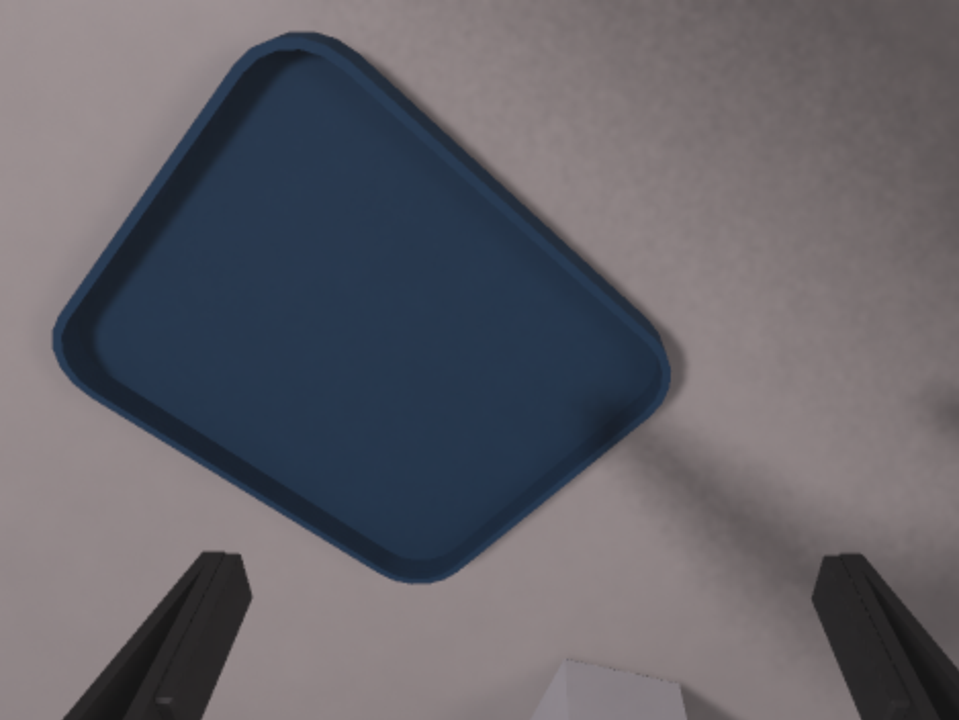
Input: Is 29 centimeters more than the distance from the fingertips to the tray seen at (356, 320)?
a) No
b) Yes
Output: b) Yes
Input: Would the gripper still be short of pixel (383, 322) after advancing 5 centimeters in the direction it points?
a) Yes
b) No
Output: a) Yes
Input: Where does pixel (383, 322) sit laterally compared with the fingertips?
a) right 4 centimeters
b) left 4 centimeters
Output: b) left 4 centimeters
